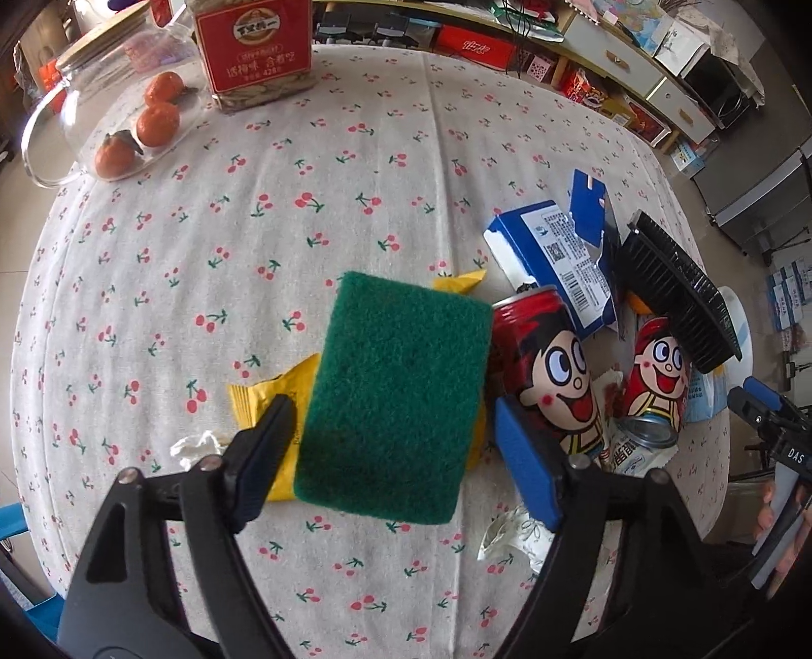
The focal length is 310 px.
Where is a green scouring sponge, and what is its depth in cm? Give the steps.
Location: (401, 371)
Opposite edges: (314, 383), (474, 419)
Size in pixels = √((474 − 314)² + (419 − 383)²) = 164 px
Physical size ≈ 5.7 cm
Depth = focal length × physical size / size in pixels = 310 × 5.7 / 164 = 10.8 cm
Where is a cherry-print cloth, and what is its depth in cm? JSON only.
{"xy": [187, 278], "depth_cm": 15.1}
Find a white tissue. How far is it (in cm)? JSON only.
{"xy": [190, 449], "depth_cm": 11.0}
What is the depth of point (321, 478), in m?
0.095
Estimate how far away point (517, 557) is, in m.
0.136
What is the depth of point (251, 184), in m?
0.173
